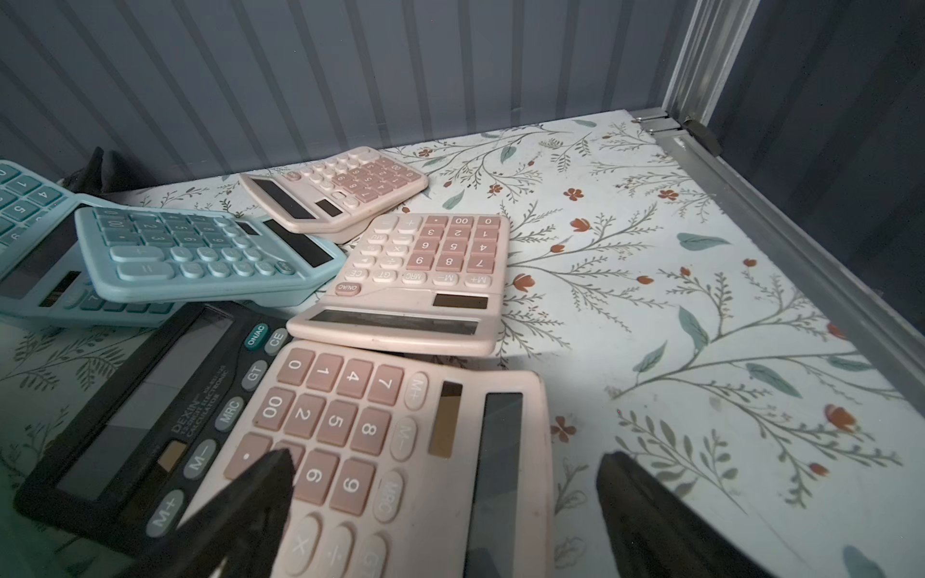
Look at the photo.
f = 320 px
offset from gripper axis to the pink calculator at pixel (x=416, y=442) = 16 millimetres left, 38 millimetres down.
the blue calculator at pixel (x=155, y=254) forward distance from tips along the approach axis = 120 millimetres.
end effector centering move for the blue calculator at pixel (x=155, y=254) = 180 millimetres left, 15 millimetres up.
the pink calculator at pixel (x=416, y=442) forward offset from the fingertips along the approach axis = 39 millimetres.
